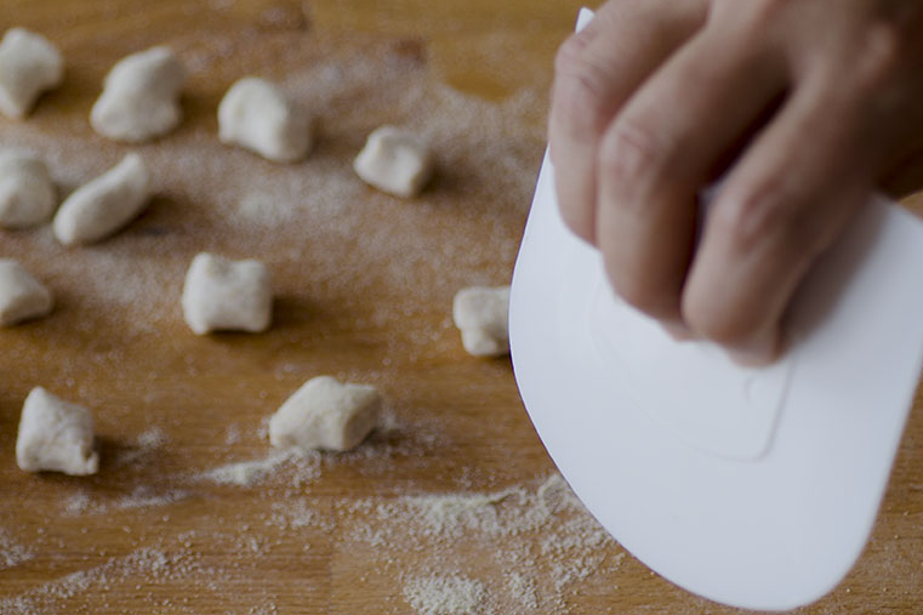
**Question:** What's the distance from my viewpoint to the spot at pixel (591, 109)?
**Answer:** 43.2 centimetres

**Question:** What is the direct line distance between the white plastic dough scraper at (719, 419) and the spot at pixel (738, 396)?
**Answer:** 0.8 centimetres

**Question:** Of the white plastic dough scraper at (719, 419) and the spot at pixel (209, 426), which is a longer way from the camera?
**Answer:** the spot at pixel (209, 426)

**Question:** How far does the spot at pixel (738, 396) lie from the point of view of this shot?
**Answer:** 45.9 centimetres

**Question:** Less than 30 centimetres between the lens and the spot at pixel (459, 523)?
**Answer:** no

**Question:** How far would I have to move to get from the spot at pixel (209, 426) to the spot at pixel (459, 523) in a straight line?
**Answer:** 8.2 centimetres

